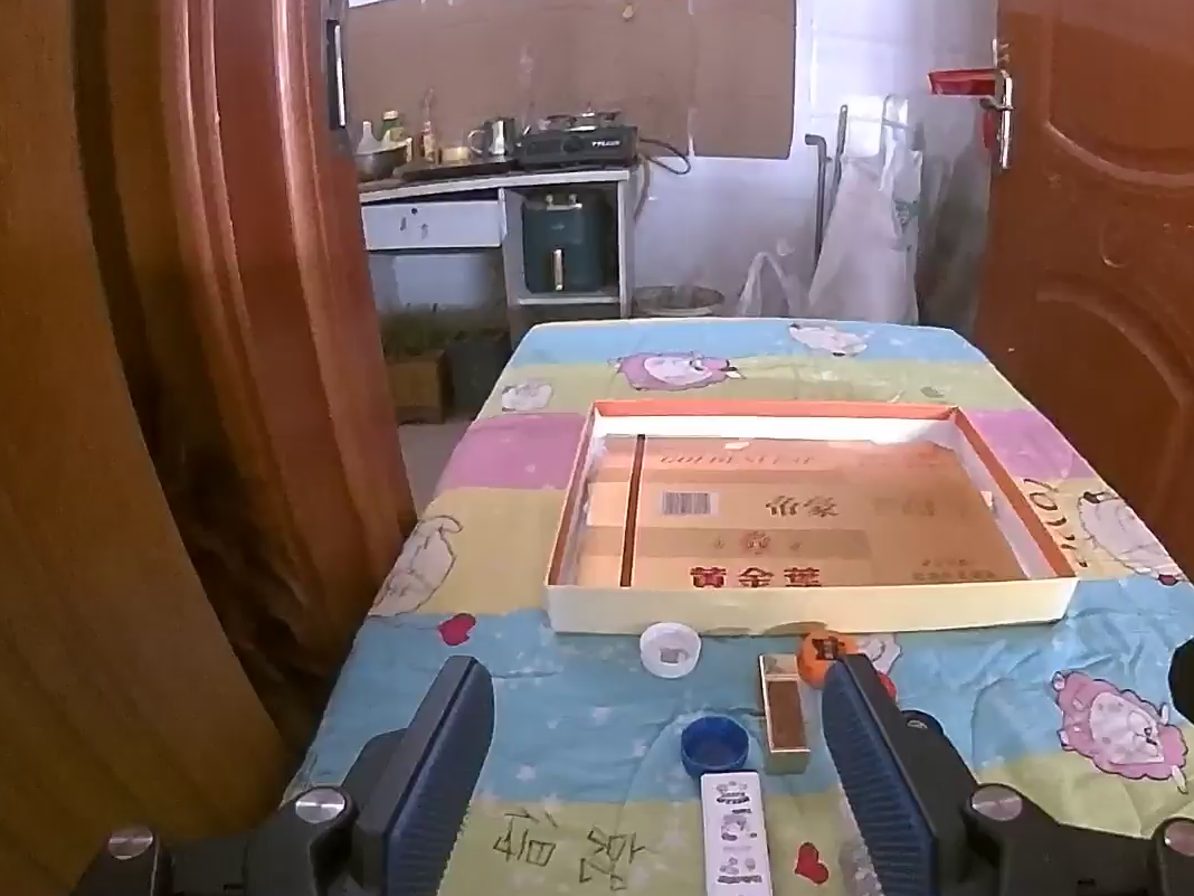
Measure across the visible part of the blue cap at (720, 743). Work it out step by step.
True size ~ 3.1 cm
Opposite edges: (681, 749), (750, 739)
Size in pixels = sqrt((750 - 681)**2 + (749 - 739)**2) = 70 px
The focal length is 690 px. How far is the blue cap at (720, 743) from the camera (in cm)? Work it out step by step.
Depth = focal length * true size / size in pixels = 690 * 3.1 / 70 = 30.6 cm
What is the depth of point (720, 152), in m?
2.067
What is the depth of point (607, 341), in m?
0.759
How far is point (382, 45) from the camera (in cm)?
185.4
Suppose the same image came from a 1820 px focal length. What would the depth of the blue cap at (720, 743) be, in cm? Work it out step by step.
Depth = focal length * true size / size in pixels = 1820 * 3.1 / 70 = 80.6 cm
